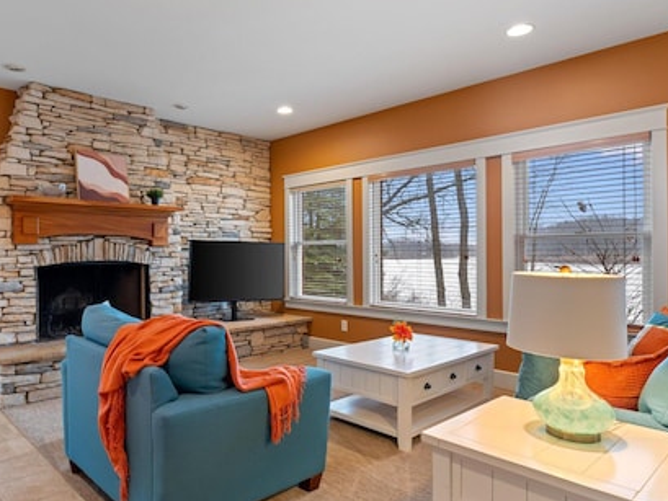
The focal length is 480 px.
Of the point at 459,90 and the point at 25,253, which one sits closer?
the point at 25,253

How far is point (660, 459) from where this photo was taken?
5.01 feet

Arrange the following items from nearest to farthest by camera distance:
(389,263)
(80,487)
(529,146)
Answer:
1. (80,487)
2. (529,146)
3. (389,263)

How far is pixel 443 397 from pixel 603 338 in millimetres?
2451

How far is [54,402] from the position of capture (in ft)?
11.6

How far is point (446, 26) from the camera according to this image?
3.34 m

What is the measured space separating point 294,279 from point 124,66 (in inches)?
131

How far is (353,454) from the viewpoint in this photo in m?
2.91

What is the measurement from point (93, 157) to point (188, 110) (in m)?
1.14

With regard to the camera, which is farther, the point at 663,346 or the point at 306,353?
the point at 306,353

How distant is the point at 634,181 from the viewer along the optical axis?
12.8 ft

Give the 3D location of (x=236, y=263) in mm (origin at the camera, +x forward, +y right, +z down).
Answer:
(5320, -1140, 148)

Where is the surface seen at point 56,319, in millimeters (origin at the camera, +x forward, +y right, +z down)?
(4291, -2720, 672)

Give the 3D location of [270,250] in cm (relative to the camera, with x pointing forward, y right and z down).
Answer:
(562, -79, 0)

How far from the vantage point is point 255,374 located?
86.5 inches

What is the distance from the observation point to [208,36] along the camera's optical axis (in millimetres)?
3229

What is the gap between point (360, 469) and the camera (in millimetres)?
2718

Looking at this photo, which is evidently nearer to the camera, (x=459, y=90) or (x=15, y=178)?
(x=15, y=178)

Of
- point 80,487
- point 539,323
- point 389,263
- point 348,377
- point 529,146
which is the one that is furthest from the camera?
point 389,263

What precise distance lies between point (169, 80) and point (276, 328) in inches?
116

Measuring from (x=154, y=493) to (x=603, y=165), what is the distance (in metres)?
3.87

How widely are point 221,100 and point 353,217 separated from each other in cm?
193

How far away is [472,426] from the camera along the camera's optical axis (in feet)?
5.65
